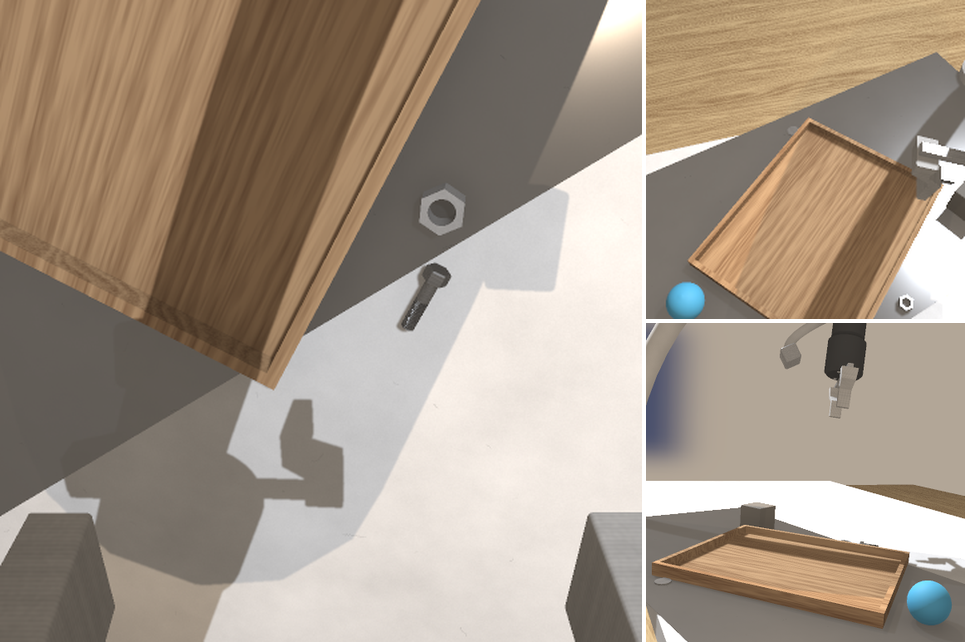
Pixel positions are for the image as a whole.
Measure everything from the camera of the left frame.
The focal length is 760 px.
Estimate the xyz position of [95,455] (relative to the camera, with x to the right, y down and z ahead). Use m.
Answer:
(-0.116, 0.069, 0.391)

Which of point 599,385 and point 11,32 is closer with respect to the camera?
point 11,32

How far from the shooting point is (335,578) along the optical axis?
0.40m

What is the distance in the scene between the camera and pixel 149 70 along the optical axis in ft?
0.94

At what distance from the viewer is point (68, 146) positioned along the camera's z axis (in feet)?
1.01

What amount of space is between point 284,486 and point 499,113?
20.5cm

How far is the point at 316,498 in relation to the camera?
0.37 meters

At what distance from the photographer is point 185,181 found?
305 mm

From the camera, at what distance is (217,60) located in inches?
10.99

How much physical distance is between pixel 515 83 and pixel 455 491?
18.6cm

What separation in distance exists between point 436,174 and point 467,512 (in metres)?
0.17

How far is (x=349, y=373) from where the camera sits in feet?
1.10

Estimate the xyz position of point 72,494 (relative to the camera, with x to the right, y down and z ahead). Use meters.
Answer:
(-0.134, 0.093, 0.409)

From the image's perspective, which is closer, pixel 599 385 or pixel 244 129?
pixel 244 129

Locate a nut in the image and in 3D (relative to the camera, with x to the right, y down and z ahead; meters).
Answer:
[436,221], at (0.044, -0.038, 0.288)

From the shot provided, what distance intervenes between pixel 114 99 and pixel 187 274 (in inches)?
3.01

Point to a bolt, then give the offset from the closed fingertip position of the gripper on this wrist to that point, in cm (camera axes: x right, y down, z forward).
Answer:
(425, 293), offset (4.0, -4.1, 20.6)

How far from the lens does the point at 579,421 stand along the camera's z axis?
0.32 meters
